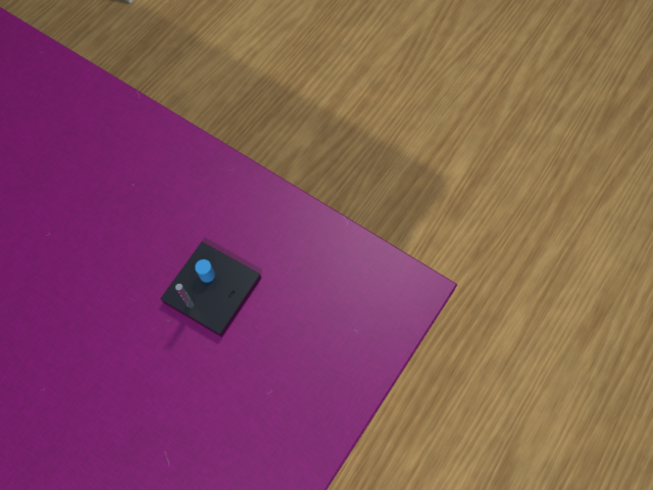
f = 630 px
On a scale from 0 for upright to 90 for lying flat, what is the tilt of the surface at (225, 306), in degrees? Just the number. 90
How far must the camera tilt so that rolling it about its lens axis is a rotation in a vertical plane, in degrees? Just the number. 66
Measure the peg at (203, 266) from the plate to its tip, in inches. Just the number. 1
